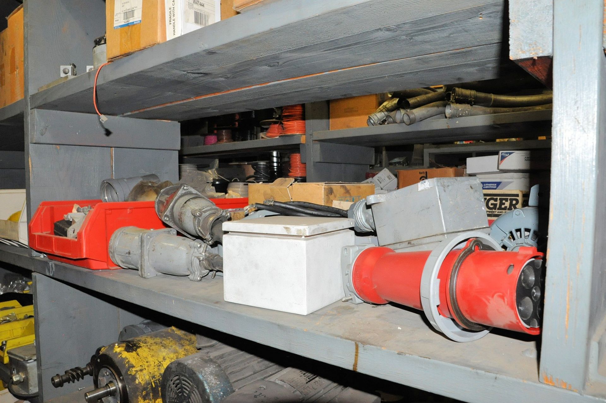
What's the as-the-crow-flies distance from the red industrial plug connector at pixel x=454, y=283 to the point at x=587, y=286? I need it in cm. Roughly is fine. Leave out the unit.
15
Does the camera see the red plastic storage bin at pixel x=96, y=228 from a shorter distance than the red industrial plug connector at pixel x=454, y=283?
nope
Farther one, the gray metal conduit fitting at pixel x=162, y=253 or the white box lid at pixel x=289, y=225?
gray metal conduit fitting
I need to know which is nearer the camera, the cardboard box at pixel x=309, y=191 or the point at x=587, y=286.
point at x=587, y=286
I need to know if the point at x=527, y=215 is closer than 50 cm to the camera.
nope
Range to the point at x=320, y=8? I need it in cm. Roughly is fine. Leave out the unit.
66
